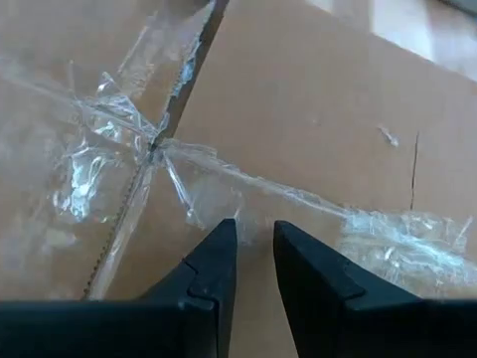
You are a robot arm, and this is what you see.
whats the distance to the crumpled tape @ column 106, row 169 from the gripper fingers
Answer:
Approx. 6 centimeters.
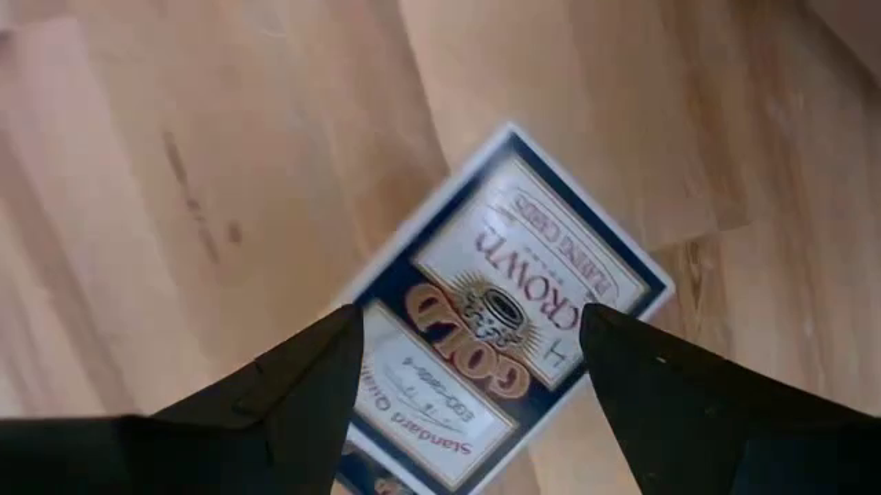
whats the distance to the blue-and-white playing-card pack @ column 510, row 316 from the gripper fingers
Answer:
Approx. 3 centimeters.
